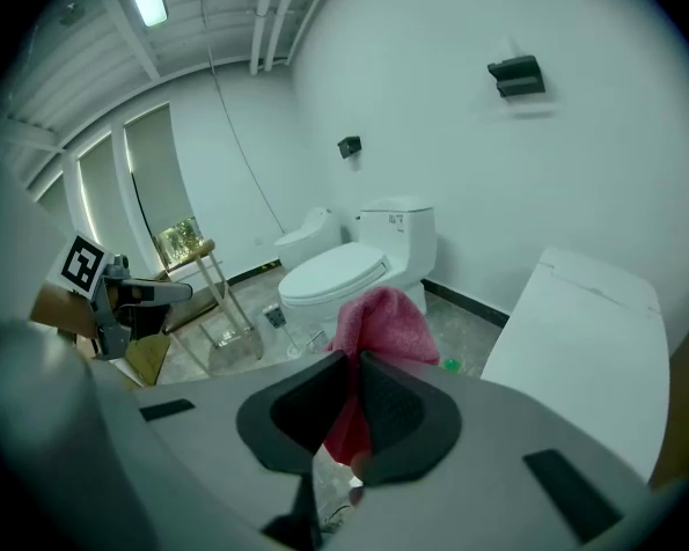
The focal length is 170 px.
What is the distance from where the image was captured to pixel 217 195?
164.1 cm

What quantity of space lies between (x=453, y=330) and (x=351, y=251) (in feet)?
2.18

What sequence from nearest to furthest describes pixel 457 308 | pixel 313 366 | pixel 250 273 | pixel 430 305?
pixel 313 366 → pixel 457 308 → pixel 430 305 → pixel 250 273

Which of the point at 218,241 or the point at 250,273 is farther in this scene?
the point at 250,273

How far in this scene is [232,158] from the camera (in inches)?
61.69

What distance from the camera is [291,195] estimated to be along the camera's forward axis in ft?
6.50

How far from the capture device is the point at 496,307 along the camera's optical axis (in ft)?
2.28

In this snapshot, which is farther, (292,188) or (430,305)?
(292,188)

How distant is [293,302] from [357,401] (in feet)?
1.84

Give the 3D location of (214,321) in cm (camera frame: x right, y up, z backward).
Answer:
(-118.6, -41.9, -139.3)

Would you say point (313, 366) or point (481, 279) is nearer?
point (313, 366)

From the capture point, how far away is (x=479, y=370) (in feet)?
1.86

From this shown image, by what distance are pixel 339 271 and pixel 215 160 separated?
2.08 metres

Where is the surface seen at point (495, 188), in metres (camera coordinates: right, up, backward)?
(0.587, 0.345, -0.504)

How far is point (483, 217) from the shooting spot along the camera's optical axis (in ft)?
1.98

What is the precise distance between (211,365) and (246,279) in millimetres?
1334

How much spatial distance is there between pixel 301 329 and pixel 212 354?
2.235 feet

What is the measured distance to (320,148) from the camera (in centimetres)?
159.2

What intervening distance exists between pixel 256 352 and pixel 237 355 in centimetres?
18.3

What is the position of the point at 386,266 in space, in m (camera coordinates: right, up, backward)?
(0.167, 0.035, -0.688)

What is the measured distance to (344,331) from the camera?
0.355 feet

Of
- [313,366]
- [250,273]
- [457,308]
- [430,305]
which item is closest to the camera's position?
[313,366]

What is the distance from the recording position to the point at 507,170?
16.88 inches
